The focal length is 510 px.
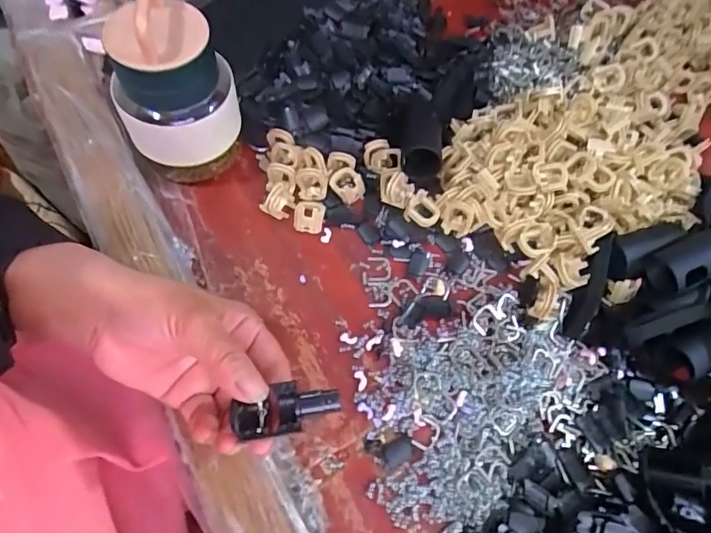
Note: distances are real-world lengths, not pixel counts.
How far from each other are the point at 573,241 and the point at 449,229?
0.289 ft

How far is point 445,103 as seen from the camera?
1.296ft

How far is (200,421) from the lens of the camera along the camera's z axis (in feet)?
0.864

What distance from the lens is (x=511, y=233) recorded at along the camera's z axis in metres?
0.365

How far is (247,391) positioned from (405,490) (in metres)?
0.126

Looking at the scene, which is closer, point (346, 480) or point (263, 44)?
point (346, 480)

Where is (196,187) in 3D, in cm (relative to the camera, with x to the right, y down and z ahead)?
(-12.0, -6.0, 38.7)

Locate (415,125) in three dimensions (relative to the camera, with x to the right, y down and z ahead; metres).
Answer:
(0.047, -0.109, 0.390)

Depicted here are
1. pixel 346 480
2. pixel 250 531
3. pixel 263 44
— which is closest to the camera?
pixel 250 531

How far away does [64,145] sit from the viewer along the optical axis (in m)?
0.378

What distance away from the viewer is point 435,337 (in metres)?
0.345

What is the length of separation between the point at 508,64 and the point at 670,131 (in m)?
0.146

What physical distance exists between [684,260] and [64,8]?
51.8cm

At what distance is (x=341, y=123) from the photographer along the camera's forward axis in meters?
0.392

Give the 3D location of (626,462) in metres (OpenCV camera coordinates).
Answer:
(0.170, 0.123, 0.311)

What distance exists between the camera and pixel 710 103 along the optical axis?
0.442 meters

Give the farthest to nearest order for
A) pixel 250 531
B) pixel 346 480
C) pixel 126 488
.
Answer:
pixel 126 488 > pixel 346 480 > pixel 250 531

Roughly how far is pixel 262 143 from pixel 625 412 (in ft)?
1.063

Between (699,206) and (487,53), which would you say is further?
(487,53)

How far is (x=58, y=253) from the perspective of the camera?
27.5 cm

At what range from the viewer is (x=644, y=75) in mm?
423

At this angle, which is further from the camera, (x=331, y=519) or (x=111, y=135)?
(x=111, y=135)

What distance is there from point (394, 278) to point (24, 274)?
22.1 centimetres
